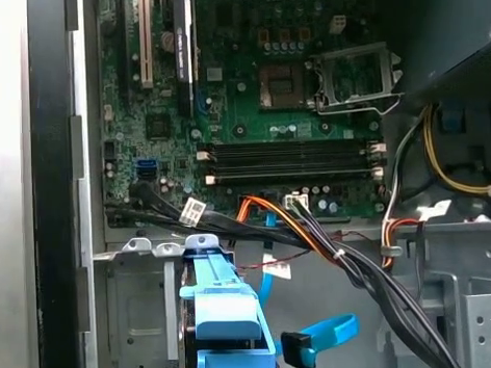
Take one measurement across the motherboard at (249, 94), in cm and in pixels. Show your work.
True size ≈ 24.2 cm
Opposite edges: (103, 94), (390, 94)
Size in pixels = 390 − 103 = 287 px
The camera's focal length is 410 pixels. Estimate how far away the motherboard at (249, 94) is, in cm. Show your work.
Distance = focal length × true size ÷ size in pixels = 410 × 24.2 ÷ 287 = 34.6 cm
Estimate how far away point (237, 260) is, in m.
0.305
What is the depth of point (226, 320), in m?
0.107
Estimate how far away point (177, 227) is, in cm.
29.9
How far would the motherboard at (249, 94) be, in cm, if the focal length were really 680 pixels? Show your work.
Distance = focal length × true size ÷ size in pixels = 680 × 24.2 ÷ 287 = 57.3 cm
